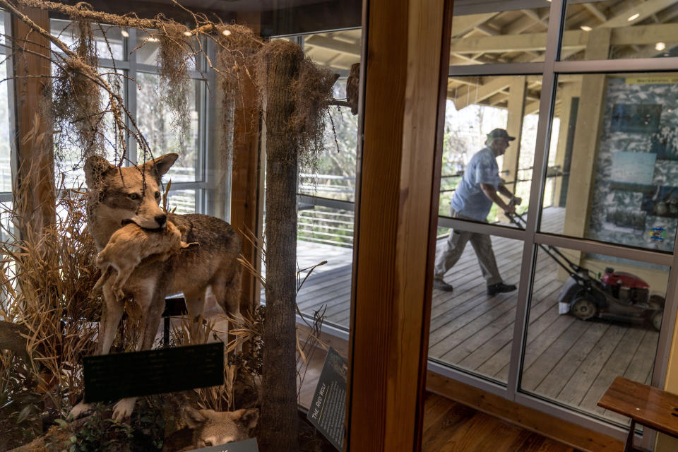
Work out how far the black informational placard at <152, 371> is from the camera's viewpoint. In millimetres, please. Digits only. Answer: 2066
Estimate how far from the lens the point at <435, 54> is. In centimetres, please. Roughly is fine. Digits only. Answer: 191
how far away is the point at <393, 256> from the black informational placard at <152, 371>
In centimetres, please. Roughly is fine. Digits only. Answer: 82
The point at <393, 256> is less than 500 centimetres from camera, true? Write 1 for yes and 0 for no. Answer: 1
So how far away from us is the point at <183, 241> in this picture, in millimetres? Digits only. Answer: 2129
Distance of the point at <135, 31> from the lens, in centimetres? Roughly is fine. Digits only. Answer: 198
